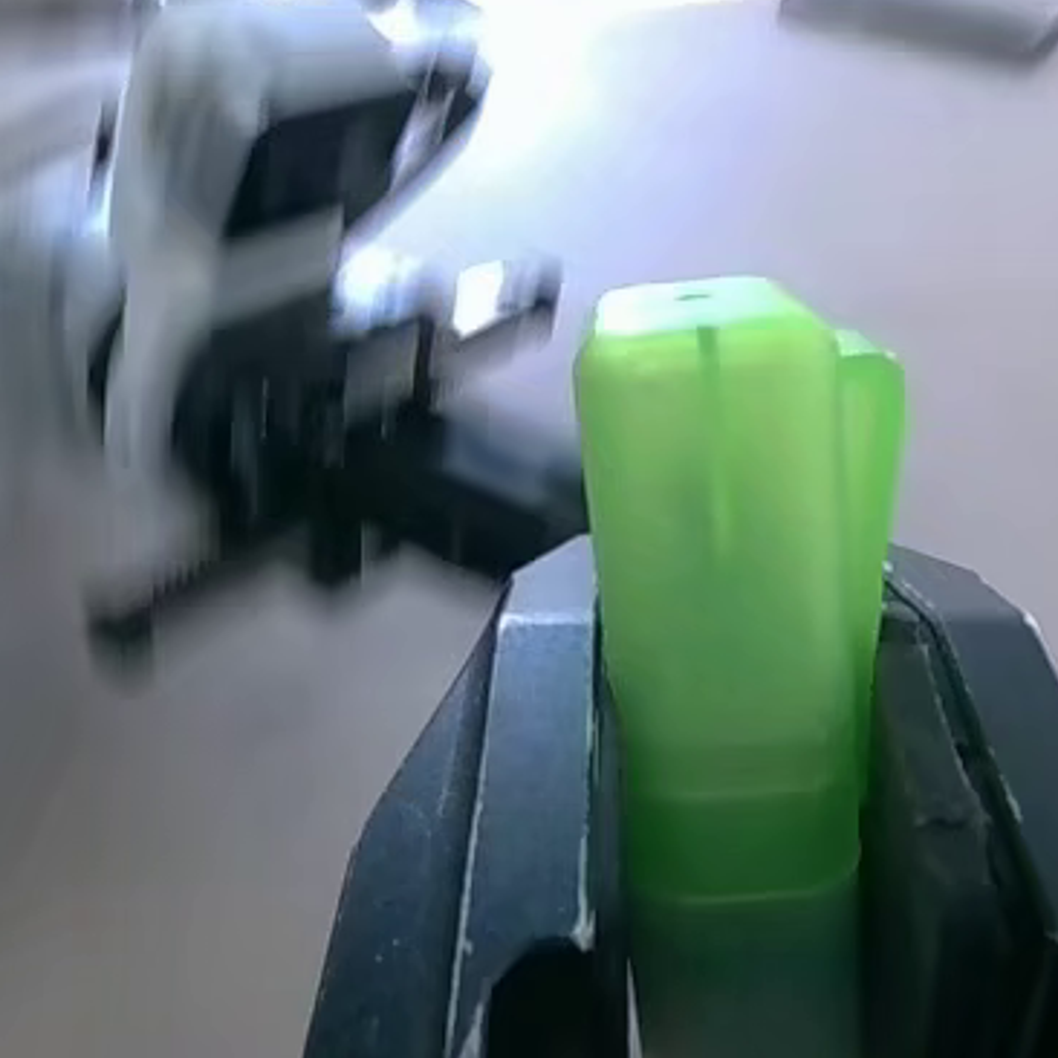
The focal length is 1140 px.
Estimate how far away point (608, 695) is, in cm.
7.1
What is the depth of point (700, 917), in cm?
7.1
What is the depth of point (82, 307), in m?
0.229
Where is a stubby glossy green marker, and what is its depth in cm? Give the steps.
Position in the image: (738, 423)
Opposite edges: (602, 601), (879, 575)
Size in the image = sqrt((879 - 602)^2 + (601 - 575)^2) = 278 px
True size ≈ 1.7 cm
Depth = focal length * true size / size in the image = 1140 * 1.7 / 278 = 7.0 cm
